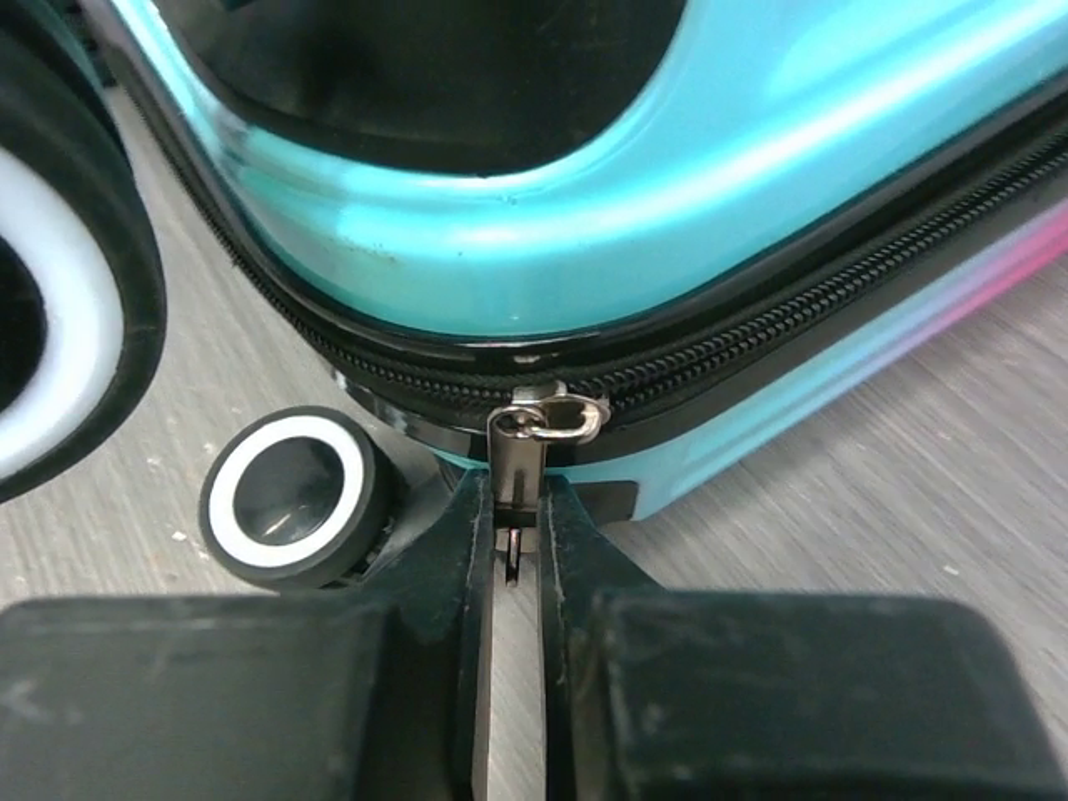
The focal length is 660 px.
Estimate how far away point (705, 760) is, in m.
0.030
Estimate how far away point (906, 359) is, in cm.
23.5
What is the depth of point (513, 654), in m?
0.205
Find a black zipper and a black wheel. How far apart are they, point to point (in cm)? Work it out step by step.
Black zipper: pixel (436, 392), depth ≈ 10.9 cm
Black wheel: pixel (297, 496), depth ≈ 19.3 cm
Offset across the image ≈ 6.0 cm
Depth offset = 19.3 - 10.9 = 8.4 cm
Straight-line distance = sqrt(offset across the image^2 + depth offset^2) = sqrt(6.0^2 + 8.4^2) = 10.3 cm
